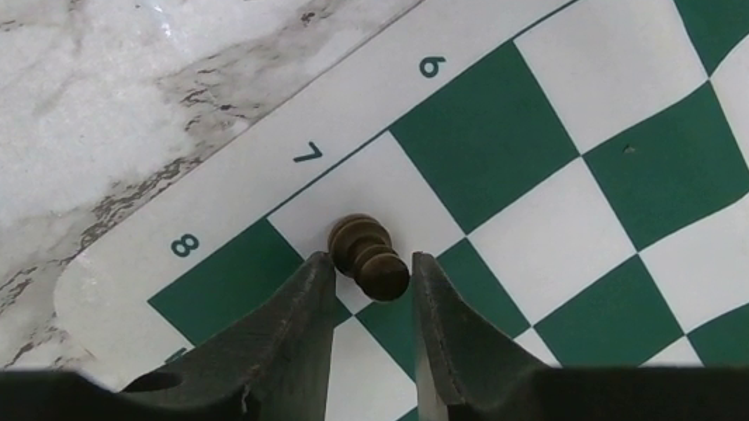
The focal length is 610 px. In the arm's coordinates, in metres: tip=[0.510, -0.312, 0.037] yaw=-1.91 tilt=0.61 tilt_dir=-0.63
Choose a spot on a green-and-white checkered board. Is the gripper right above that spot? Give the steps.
Green-and-white checkered board: pixel (666, 128)
Where the gripper would land: (372, 265)
Error right in the picture ≈ 0.081 m
Error up in the picture ≈ 0.030 m
Picture right, in the arm's axes = (cos(yaw), sin(yaw)) = (cos(-1.91), sin(-1.91)) = (-0.333, -0.943)
Picture up, in the arm's axes = (-sin(yaw), cos(yaw)) = (0.943, -0.333)
Move = error right × picture right + error up × picture up = 0.081 × (-0.333, -0.943) + 0.030 × (0.943, -0.333) = (0.001, -0.086) m
New position = tip + move = (0.510, -0.312) + (0.001, -0.086) = (0.511, -0.398) m
Length of the move = √(0.001² + (-0.086)²) = 0.086 m
Lined up (within 0.02 m)? 0.086 ≥ 0.02, so no
